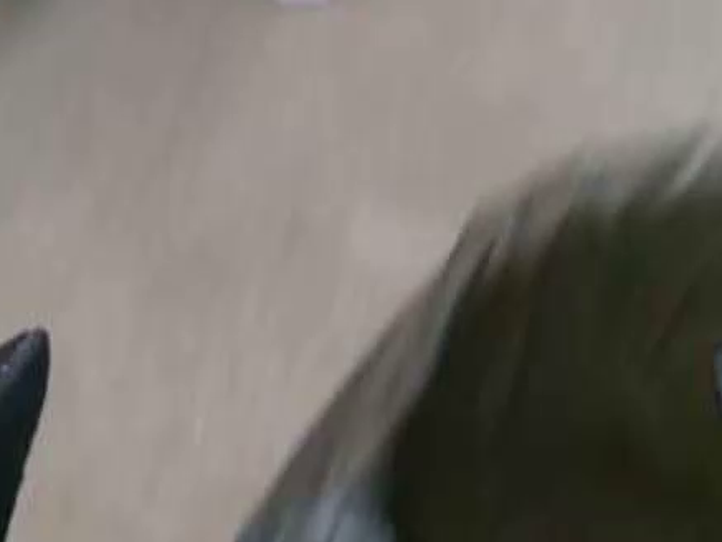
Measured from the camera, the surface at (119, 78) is 59.0 cm away.
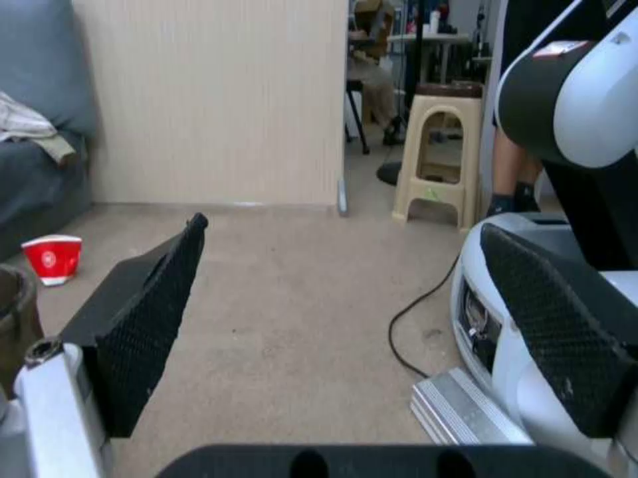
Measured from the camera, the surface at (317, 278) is 105.7 cm away.
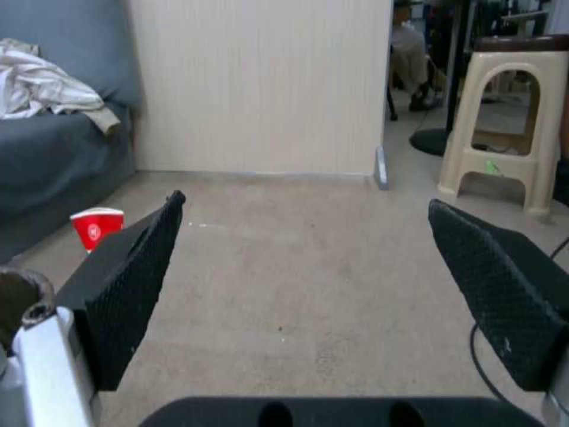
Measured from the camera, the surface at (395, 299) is 71.6 cm away.
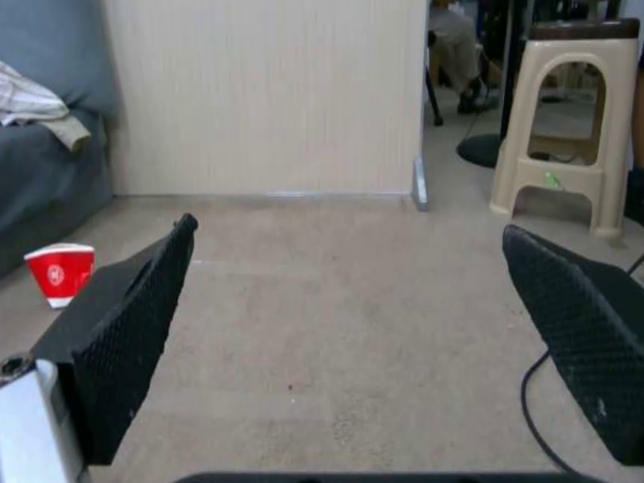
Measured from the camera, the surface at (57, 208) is 112.1 cm away.
